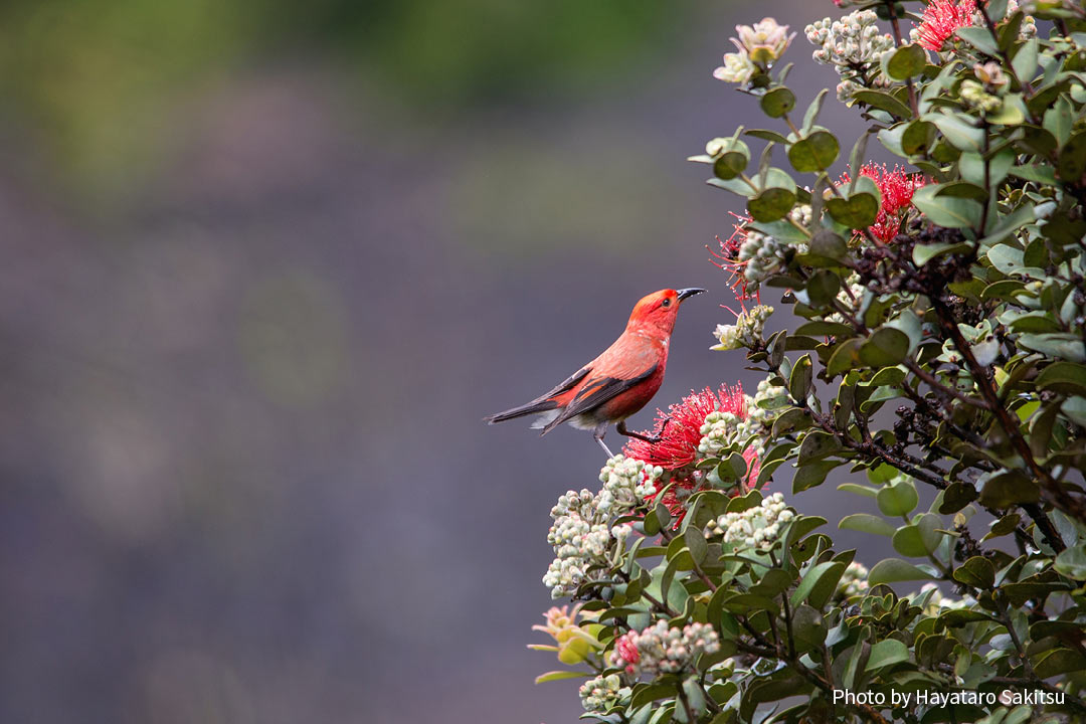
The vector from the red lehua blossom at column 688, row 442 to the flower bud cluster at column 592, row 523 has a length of 16 centimetres.
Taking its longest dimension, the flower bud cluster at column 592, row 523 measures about 7 centimetres.
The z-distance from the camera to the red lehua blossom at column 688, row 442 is 84 centimetres.
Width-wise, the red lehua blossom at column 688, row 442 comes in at 7 centimetres.
